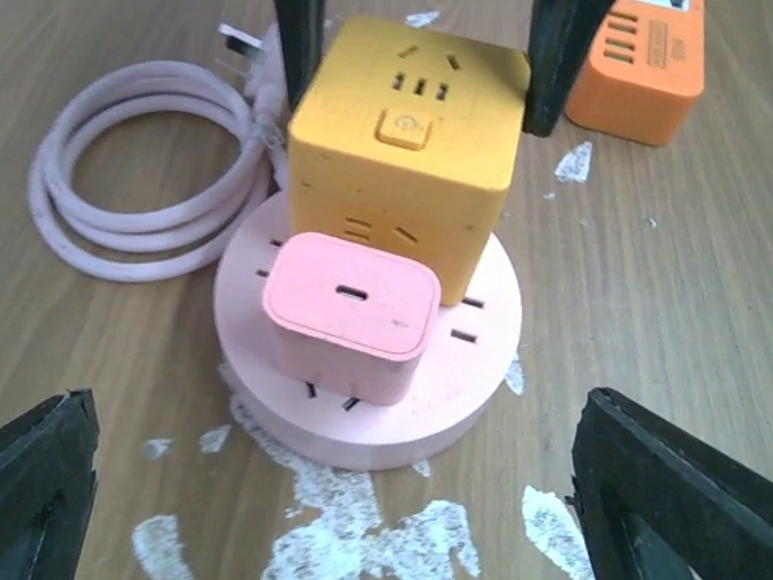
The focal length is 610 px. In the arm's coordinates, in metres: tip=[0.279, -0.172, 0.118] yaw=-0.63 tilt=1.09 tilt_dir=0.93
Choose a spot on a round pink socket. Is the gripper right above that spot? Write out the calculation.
Round pink socket: at (346, 432)
Spot straight below the gripper: (331, 544)
Offset right in the image ≈ 0.005 m
Offset up in the image ≈ 0.026 m
Image right, in the arm's axes = (cos(yaw), sin(yaw)) = (cos(-0.63), sin(-0.63)) = (0.808, -0.589)
Image up, in the arm's axes = (-sin(yaw), cos(yaw)) = (0.589, 0.808)
Move = offset right × image right + offset up × image up = 0.005 × (0.808, -0.589) + 0.026 × (0.589, 0.808) = (0.019, 0.018) m
Target = tip + move = (0.279, -0.172) + (0.019, 0.018) = (0.298, -0.154) m
Length of the move = √(0.019² + 0.018²) = 0.026 m
Lined up (within 0.02 m)? 0.026 ≥ 0.02, so no
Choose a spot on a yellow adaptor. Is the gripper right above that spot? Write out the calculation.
Yellow adaptor: at (404, 127)
Spot straight below the gripper: (331, 544)
Offset right in the image ≈ 0.019 m
Offset up in the image ≈ 0.082 m
Image right, in the arm's axes = (cos(yaw), sin(yaw)) = (cos(-0.63), sin(-0.63)) = (0.808, -0.589)
Image up, in the arm's axes = (-sin(yaw), cos(yaw)) = (0.589, 0.808)
Move = offset right × image right + offset up × image up = 0.019 × (0.808, -0.589) + 0.082 × (0.589, 0.808) = (0.064, 0.055) m
Target = tip + move = (0.279, -0.172) + (0.064, 0.055) = (0.343, -0.117) m
Length of the move = √(0.064² + 0.055²) = 0.084 m
Lined up (within 0.02 m)? 0.084 ≥ 0.02, so no
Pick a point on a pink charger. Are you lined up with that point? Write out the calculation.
Pink charger: at (349, 307)
Spot straight below the gripper: (331, 544)
Offset right in the image ≈ 0.004 m
Offset up in the image ≈ 0.042 m
Image right, in the arm's axes = (cos(yaw), sin(yaw)) = (cos(-0.63), sin(-0.63)) = (0.808, -0.589)
Image up, in the arm's axes = (-sin(yaw), cos(yaw)) = (0.589, 0.808)
Move = offset right × image right + offset up × image up = 0.004 × (0.808, -0.589) + 0.042 × (0.589, 0.808) = (0.028, 0.032) m
Target = tip + move = (0.279, -0.172) + (0.028, 0.032) = (0.307, -0.140) m
Length of the move = √(0.028² + 0.032²) = 0.043 m
Lined up (within 0.02 m)? 0.043 ≥ 0.02, so no
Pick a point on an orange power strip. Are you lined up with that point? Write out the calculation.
Orange power strip: at (639, 84)
Spot straight below the gripper: (331, 544)
Offset right in the image ≈ 0.133 m
Offset up in the image ≈ 0.169 m
Image right, in the arm's axes = (cos(yaw), sin(yaw)) = (cos(-0.63), sin(-0.63)) = (0.808, -0.589)
Image up, in the arm's axes = (-sin(yaw), cos(yaw)) = (0.589, 0.808)
Move = offset right × image right + offset up × image up = 0.133 × (0.808, -0.589) + 0.169 × (0.589, 0.808) = (0.207, 0.058) m
Target = tip + move = (0.279, -0.172) + (0.207, 0.058) = (0.486, -0.114) m
Length of the move = √(0.207² + 0.058²) = 0.215 m
Lined up (within 0.02 m)? 0.215 ≥ 0.02, so no
